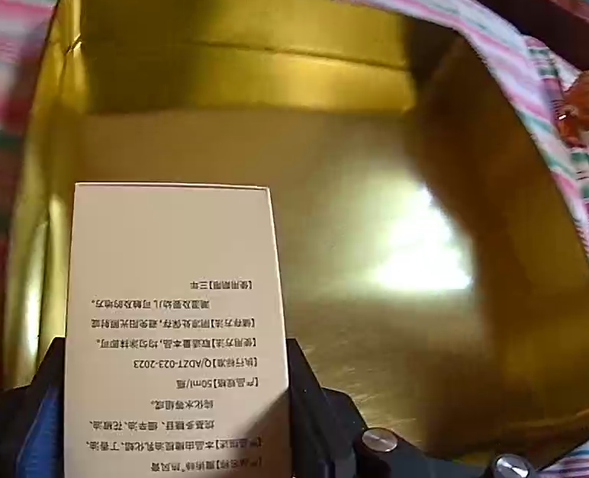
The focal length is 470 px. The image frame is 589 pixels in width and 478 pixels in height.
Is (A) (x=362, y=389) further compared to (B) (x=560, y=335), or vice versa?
(B) (x=560, y=335)

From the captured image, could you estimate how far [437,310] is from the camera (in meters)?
0.22

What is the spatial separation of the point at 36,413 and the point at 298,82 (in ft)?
0.79

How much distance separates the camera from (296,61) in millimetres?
282

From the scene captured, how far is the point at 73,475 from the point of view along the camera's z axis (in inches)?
3.11

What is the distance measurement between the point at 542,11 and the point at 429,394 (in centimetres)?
63.5

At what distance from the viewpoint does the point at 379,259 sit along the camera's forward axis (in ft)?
0.74

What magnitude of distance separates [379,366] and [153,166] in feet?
0.45

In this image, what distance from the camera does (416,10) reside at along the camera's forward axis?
0.37 metres

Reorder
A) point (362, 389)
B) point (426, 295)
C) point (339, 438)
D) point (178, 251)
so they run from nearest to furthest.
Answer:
point (339, 438) → point (178, 251) → point (362, 389) → point (426, 295)

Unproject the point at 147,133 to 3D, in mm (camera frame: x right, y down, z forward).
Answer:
(-71, -52, 217)

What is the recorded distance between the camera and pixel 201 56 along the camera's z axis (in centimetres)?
25.7

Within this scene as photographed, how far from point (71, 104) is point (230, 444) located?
189mm

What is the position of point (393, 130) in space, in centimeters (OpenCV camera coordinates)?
(6.3, -6.5, 27.8)

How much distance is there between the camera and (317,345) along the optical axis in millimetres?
193

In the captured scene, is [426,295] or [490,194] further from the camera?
[490,194]

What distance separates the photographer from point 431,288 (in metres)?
0.23

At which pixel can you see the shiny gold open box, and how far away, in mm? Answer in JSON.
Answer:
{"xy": [337, 180], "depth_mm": 242}
